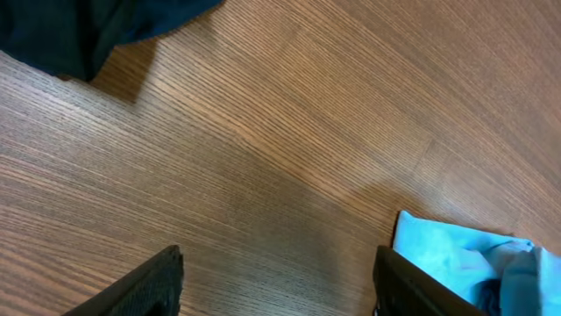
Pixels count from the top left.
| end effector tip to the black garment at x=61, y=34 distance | 12.6 cm |
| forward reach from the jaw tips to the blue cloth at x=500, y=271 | 14.8 cm |
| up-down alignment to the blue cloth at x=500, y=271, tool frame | down: 17.0 cm |
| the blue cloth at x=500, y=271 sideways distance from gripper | right: 23.6 cm |
